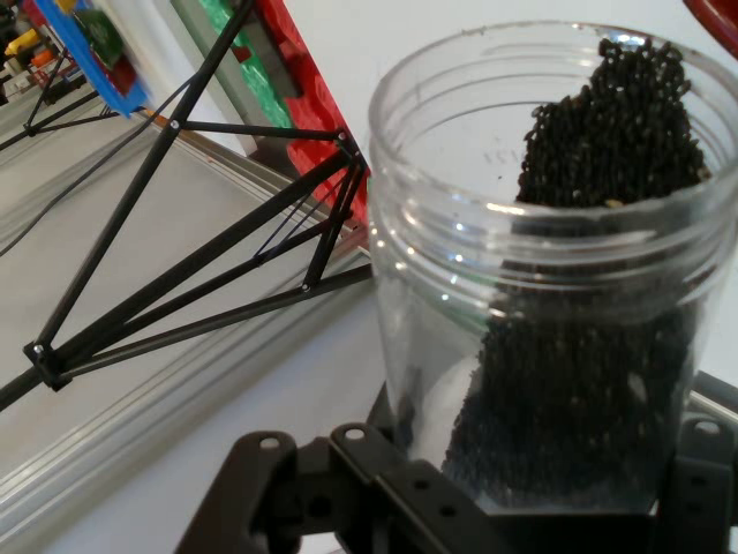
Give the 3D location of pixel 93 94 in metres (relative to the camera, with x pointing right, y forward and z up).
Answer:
(-1.023, 2.632, 0.689)

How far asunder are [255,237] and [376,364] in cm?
54.9

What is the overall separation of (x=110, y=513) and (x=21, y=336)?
931 millimetres

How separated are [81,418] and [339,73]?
730 mm

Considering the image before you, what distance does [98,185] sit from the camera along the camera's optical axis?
245.1 cm

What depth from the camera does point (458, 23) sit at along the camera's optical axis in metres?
0.421

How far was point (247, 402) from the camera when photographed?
99.1cm

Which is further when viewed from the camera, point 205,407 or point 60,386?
point 205,407

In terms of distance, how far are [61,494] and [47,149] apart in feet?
8.729

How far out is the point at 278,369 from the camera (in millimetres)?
1015

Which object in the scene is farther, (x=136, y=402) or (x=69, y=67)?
(x=69, y=67)

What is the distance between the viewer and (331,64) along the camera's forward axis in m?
0.632

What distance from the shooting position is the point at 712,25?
0.665ft

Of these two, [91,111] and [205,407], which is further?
[91,111]

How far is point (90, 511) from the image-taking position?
0.968 meters

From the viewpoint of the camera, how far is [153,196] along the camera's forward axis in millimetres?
2035

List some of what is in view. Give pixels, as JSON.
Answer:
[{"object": "jar", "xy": [541, 266]}]

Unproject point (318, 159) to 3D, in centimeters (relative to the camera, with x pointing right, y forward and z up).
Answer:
(-7.5, 106.4, 18.1)
